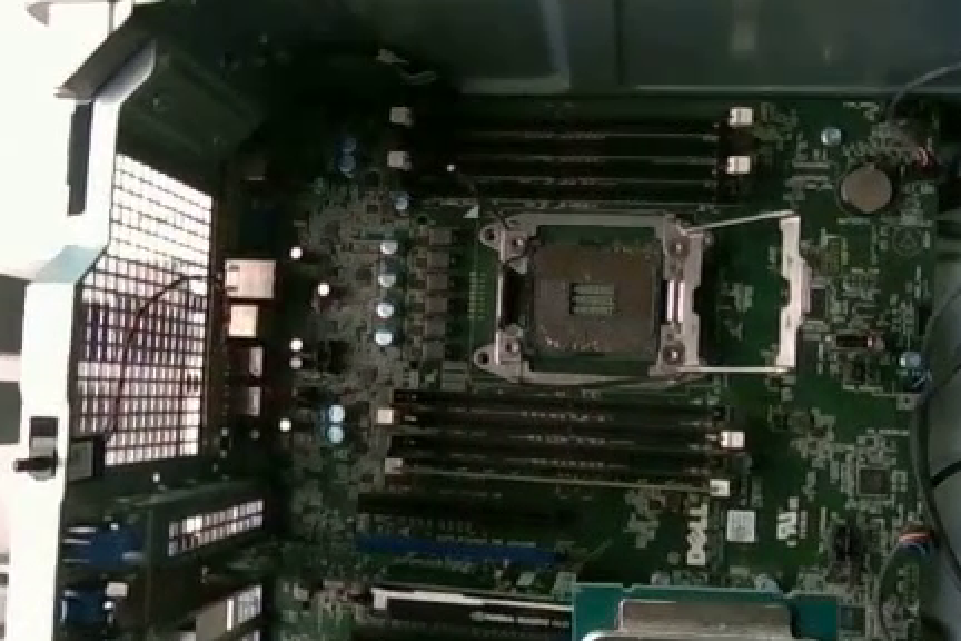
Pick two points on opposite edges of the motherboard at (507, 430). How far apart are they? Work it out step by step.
Real size ≈ 27.8 cm
Edge pixels: (275, 440), (908, 413)
Size in the image = √((908 − 275)² + (440 − 413)²) = 634 px
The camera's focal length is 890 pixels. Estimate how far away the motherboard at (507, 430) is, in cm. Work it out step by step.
Distance = focal length × real size ÷ size in the image = 890 × 27.8 ÷ 634 = 39.0 cm
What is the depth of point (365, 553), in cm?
40.1
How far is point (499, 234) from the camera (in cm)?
39.7
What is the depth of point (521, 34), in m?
0.338
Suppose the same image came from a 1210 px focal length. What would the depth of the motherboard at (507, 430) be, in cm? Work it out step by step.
Distance = focal length × real size ÷ size in the image = 1210 × 27.8 ÷ 634 = 53.1 cm
